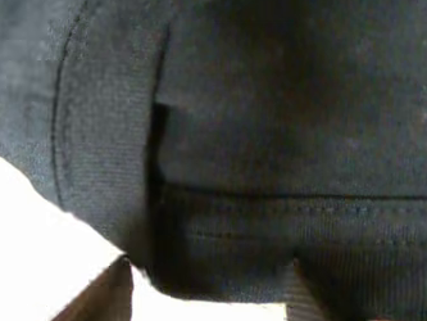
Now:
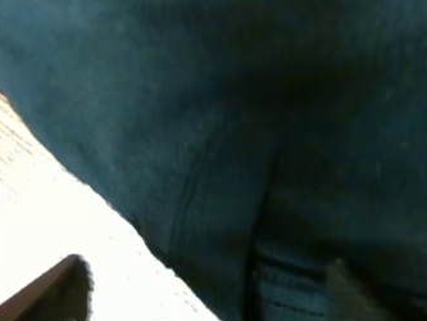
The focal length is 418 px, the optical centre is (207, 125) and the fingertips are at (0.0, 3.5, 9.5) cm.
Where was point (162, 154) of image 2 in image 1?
[15, 76]
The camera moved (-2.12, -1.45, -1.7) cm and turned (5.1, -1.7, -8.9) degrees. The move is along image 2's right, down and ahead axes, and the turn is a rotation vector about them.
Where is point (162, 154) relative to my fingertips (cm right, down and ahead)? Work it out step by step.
Match in image 1: (15, 76)
Lens distortion: small
With the camera's turn undone = (15, 76) rotated by (-5.1, 1.7, 8.9) degrees = (38, 86)
Parallax in x = 38 - 162 = -124 px
Pixels from centre = 38 - 207 = -169 px
Depth = (focal length * move right - pixels from centre * move ahead) / parallax = (418 * (-2.12) - (-169) * (-1.7)) / (-124) = (-886.16 - 287.3) / (-124) = -1173.46 / (-124) = 9.5 cm
Right of the camera = (x - centre x) * depth / focal length = (162 - 207) * 9.5 / 418 = -1.0 cm
Down from the camera = (y - centre y) * depth / focal length = (154 - 125) * 9.5 / 418 = 0.7 cm
From the fingertips = (right, down, depth) - fingertips = (-1.0, 0.7, 9.5) - (0.0, 3.5, 9.5) = (-1.0, -2.8, 0.0) cm
Would closing now pinch that exact spot? no
